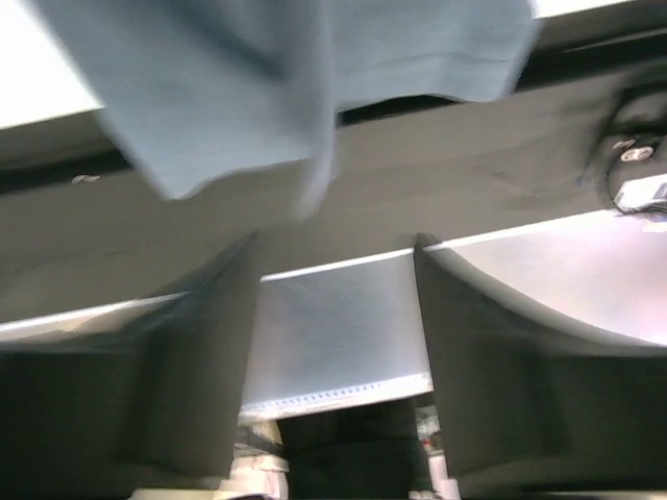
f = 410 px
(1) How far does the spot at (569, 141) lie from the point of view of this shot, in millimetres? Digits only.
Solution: 233
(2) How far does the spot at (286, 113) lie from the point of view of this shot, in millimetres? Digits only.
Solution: 191
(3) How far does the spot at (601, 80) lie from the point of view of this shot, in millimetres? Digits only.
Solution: 209
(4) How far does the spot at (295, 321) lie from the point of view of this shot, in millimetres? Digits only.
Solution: 325
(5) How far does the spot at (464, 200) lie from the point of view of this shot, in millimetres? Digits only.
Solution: 254
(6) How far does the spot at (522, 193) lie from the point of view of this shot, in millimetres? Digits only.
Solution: 257
